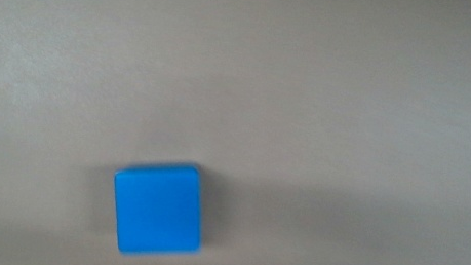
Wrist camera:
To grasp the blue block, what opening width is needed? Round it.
Roughly 5 cm.
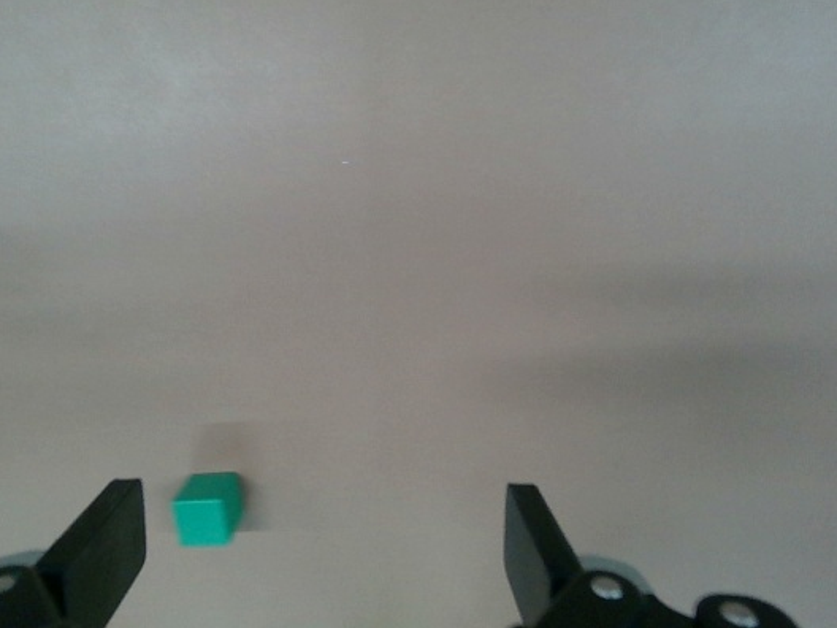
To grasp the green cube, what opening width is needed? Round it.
Roughly 7 cm.
